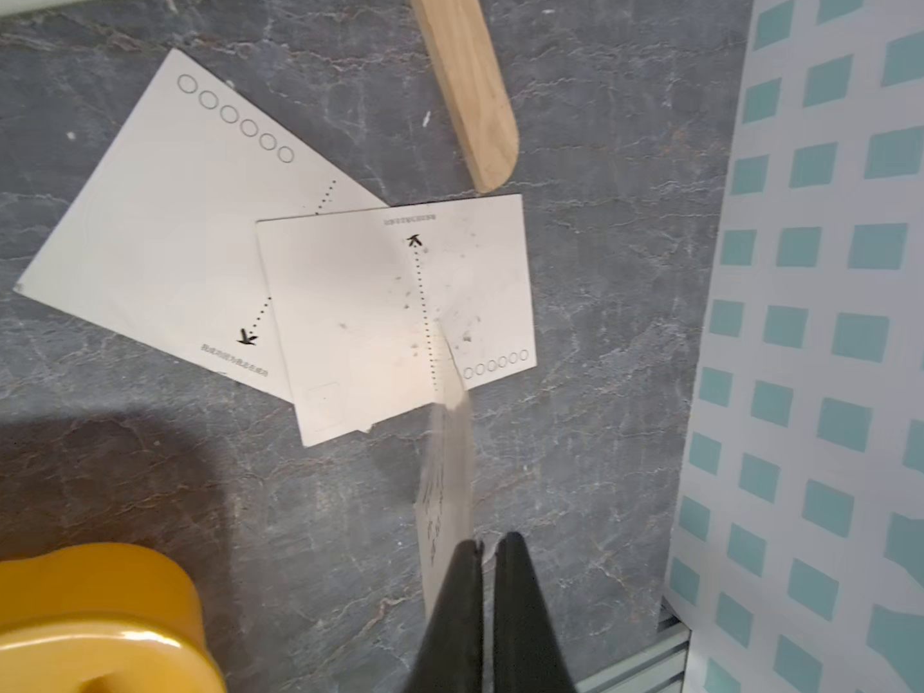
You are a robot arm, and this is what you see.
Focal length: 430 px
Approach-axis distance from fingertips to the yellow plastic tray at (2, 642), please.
6 mm

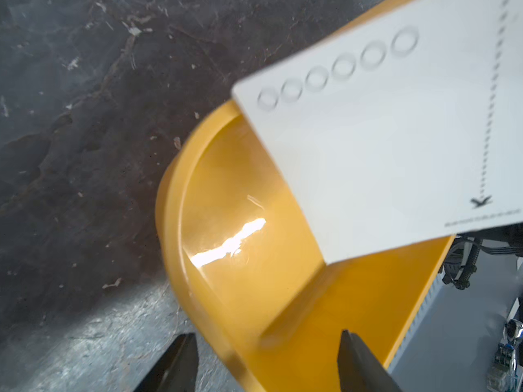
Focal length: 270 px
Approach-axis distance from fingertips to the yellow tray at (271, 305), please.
73 mm

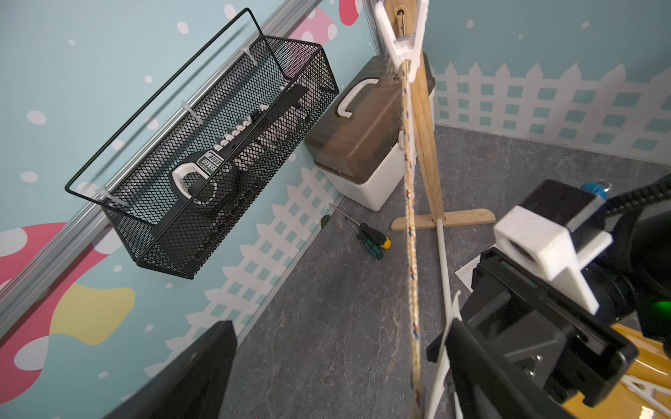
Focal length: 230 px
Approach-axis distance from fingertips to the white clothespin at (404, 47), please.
133 mm

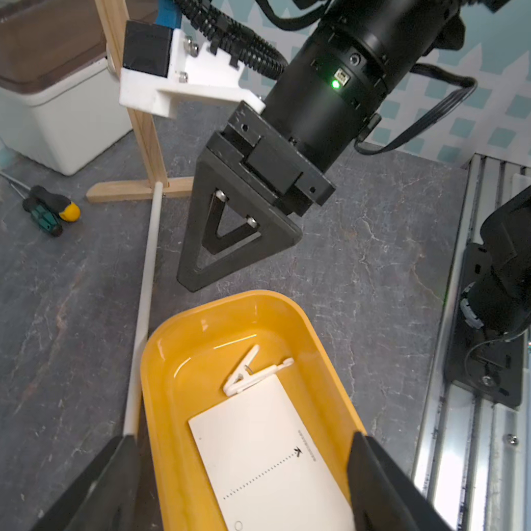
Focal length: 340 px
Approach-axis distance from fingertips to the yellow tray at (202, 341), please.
230 mm

